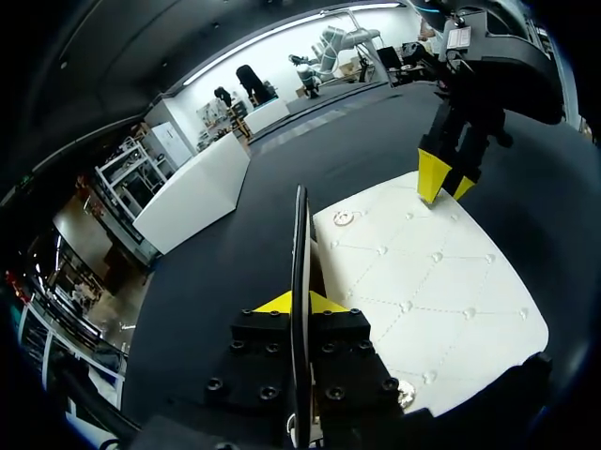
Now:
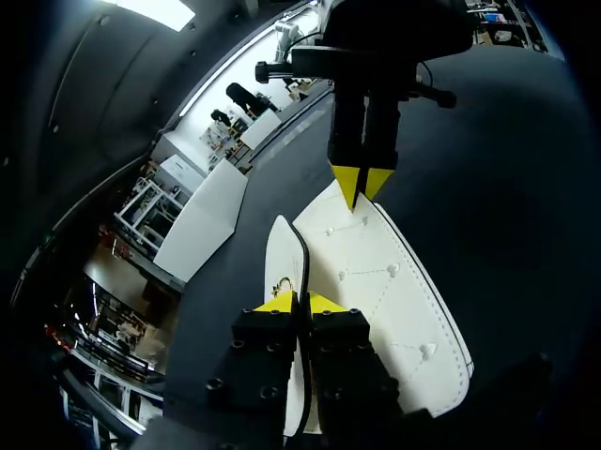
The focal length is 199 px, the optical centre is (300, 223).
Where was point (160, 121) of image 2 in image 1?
[163, 85]
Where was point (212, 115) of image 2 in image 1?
[215, 92]
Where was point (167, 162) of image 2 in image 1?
[159, 128]
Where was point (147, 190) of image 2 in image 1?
[133, 151]
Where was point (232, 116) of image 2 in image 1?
[234, 98]
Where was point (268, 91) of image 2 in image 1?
[276, 82]
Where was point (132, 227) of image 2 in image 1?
[110, 185]
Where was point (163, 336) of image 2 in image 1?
[117, 304]
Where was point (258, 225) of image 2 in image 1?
[267, 207]
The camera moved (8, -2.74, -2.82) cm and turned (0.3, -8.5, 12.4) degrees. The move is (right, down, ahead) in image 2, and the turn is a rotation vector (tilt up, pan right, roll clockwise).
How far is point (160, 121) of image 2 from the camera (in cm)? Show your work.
In image 1: (163, 85)
Lens distortion: too large to triangulate
Depth by eye ≈ 392.7 cm
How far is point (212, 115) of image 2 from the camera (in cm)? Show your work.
In image 1: (215, 92)
Lens distortion: too large to triangulate
Depth by eye ≈ 436.5 cm
